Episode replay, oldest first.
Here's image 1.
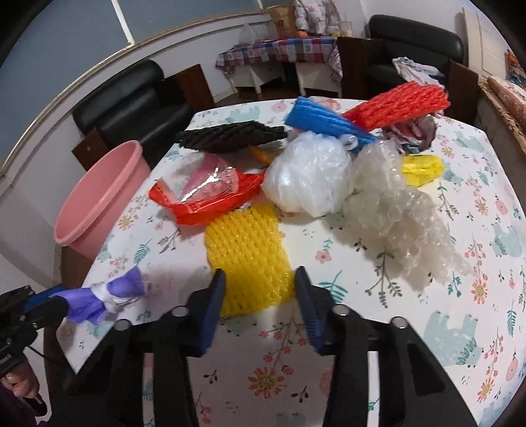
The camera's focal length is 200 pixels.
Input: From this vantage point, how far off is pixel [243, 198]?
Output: 16.9 centimeters
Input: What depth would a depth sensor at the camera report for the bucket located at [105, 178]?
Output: 32.6 centimeters
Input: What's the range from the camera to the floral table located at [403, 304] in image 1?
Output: 9.7 centimeters
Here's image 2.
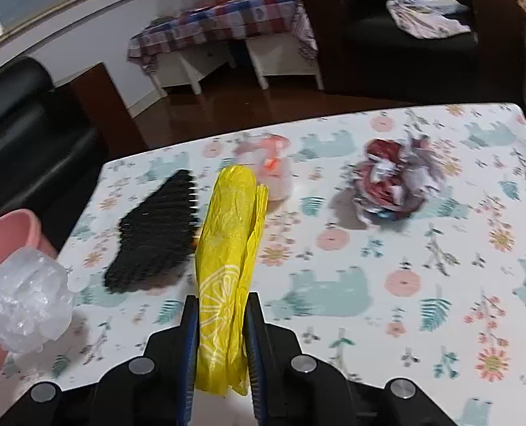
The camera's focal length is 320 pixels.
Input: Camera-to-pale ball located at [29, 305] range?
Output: 12.5 centimeters
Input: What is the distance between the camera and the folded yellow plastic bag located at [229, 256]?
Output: 11.6 centimeters
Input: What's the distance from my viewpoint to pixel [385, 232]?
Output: 22.2 centimeters
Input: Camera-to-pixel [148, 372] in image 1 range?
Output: 10.2 centimeters
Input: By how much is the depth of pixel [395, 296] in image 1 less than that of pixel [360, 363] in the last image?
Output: 5.9 centimeters
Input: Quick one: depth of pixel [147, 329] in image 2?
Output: 21.3 centimeters
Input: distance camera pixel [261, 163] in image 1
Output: 20.4 centimeters
